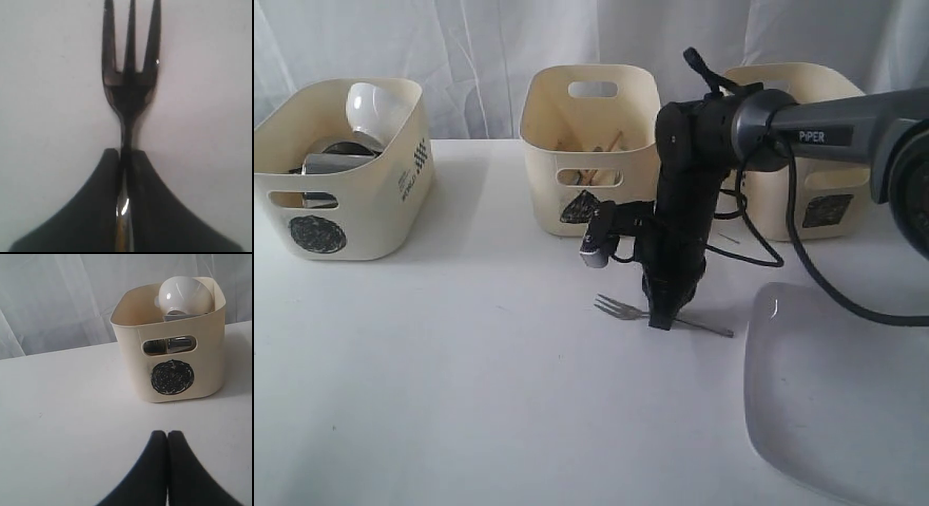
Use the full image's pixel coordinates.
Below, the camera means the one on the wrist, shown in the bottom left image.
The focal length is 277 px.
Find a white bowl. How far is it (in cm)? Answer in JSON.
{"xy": [184, 295], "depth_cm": 50.7}
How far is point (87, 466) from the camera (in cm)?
36.6
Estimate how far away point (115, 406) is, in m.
0.477
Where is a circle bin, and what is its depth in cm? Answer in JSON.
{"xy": [172, 347], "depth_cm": 41.5}
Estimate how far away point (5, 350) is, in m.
0.827
